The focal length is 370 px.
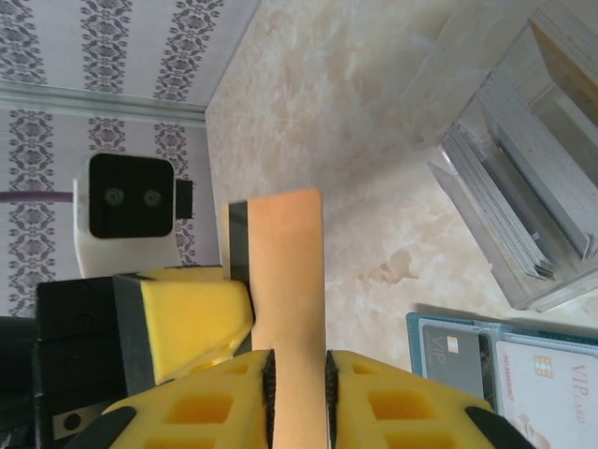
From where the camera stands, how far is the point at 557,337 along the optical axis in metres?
0.207

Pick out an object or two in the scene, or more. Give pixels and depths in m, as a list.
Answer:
- pale card (551, 393): 0.204 m
- dark card (456, 354): 0.261 m

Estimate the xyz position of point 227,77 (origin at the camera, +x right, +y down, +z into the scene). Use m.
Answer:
(-0.136, -0.287, 0.695)

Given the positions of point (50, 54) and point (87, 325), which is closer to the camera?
point (87, 325)

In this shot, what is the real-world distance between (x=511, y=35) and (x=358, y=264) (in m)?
0.225

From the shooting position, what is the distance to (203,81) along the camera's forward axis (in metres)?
0.786

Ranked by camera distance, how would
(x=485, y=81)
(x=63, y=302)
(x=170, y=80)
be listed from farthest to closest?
(x=170, y=80)
(x=485, y=81)
(x=63, y=302)

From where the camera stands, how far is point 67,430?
0.147 m

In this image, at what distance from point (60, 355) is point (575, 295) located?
257 mm

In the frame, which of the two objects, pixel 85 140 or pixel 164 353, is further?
pixel 85 140

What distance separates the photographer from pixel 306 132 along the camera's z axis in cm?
44.7

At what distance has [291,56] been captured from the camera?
475 mm

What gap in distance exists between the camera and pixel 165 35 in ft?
2.091

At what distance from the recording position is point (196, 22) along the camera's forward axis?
61.8 cm

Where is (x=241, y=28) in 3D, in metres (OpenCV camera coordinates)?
(-0.100, -0.348, 0.635)

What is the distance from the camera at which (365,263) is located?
0.361m

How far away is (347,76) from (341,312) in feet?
0.813

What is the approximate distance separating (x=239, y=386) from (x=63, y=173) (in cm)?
82.1
